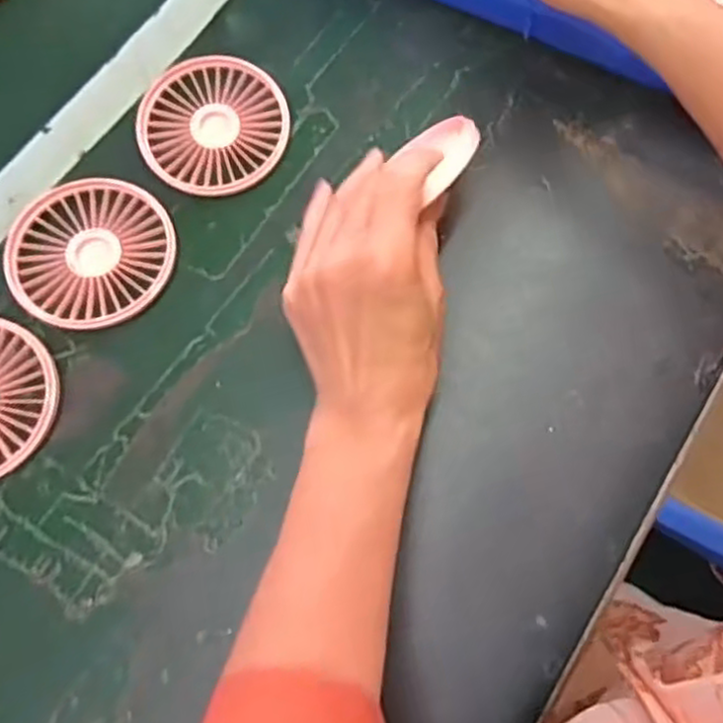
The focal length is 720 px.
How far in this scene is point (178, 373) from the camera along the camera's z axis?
1.419ft

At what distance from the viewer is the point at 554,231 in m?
0.421

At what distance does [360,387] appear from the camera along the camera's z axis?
0.342m

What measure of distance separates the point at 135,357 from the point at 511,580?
0.241 m

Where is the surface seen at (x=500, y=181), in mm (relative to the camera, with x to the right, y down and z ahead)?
(88, -115, 431)

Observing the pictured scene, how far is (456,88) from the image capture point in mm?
442

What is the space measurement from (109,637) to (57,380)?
13.5 centimetres

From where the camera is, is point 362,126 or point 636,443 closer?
point 636,443

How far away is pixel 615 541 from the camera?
394mm

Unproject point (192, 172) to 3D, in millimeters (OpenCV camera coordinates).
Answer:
(-99, -118, 441)

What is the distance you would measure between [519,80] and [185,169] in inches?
8.54

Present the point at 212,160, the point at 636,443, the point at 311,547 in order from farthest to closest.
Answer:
the point at 212,160 → the point at 636,443 → the point at 311,547

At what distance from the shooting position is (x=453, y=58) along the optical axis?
1.463 ft

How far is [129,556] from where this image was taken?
1.374 ft

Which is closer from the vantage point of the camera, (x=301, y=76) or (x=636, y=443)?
(x=636, y=443)

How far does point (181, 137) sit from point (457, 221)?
176mm

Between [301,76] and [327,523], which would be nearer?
[327,523]

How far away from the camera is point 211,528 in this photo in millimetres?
417

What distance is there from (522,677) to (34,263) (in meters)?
0.348

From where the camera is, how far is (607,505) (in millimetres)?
398

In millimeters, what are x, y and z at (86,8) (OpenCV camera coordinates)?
(-294, -390, 783)

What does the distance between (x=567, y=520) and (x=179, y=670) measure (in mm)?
211

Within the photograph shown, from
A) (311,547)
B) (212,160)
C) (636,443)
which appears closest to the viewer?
(311,547)
